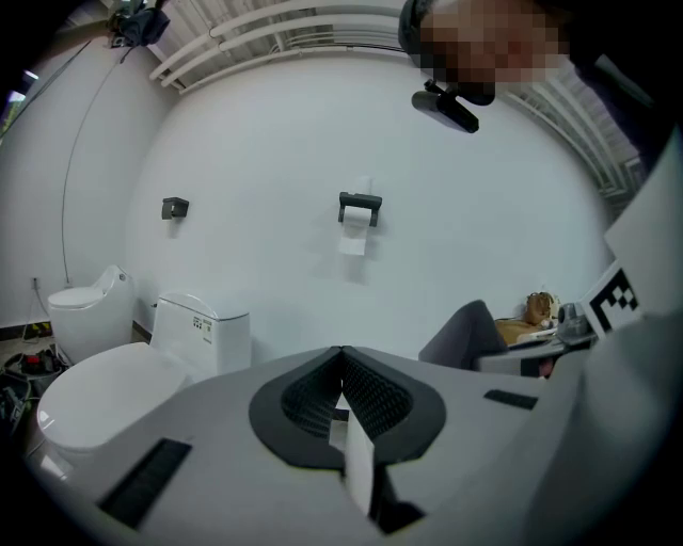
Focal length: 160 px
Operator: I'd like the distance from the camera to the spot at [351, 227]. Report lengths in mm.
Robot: Roughly 632 millimetres.
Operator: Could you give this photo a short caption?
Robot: Gripper facing a white bathroom wall
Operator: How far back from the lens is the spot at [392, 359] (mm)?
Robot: Roughly 87 millimetres.
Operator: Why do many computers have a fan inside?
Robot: The fan moves air through the computer to keep its parts from overheating.
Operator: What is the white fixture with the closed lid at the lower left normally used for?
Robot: It is a toilet, used for getting rid of human waste.
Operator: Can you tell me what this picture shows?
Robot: A wide-angle view past a grey gripper shows a white-walled room with two white toilets, dark paper holders on the wall, and exposed pipes along the ceiling.
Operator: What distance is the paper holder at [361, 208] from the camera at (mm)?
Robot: Roughly 573 millimetres.
